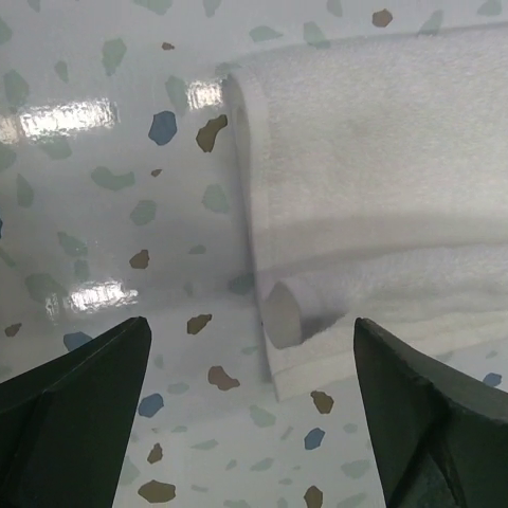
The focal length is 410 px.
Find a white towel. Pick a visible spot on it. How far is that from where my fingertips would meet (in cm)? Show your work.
Where the fingertips would meet: pixel (249, 325), depth: about 14.8 cm
White towel: pixel (403, 147), depth: about 20.7 cm
Ahead = object depth - fingertip depth = 20.7 - 14.8 = 5.9 cm
Right of the fingertips: about 7.4 cm
Down from the fingertips: about -8.0 cm
Total distance = sqrt(ahead^2 + right^2 + down^2) = sqrt(5.9^2 + 7.4^2 + (-8.0)^2) = 12.4 cm
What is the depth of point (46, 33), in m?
0.171
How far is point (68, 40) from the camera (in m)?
0.173
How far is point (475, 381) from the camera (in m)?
0.088
